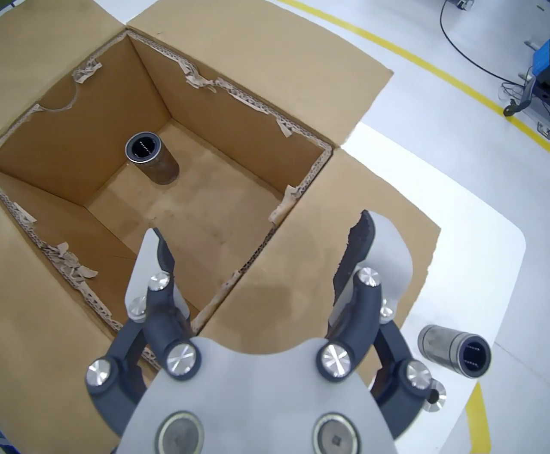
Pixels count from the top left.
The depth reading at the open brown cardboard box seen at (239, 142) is 11.3 inches.
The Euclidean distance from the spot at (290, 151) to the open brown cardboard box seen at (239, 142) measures 3.6 inches.
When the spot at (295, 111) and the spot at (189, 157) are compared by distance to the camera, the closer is the spot at (295, 111).
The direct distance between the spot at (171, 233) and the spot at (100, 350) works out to 7.7 inches.
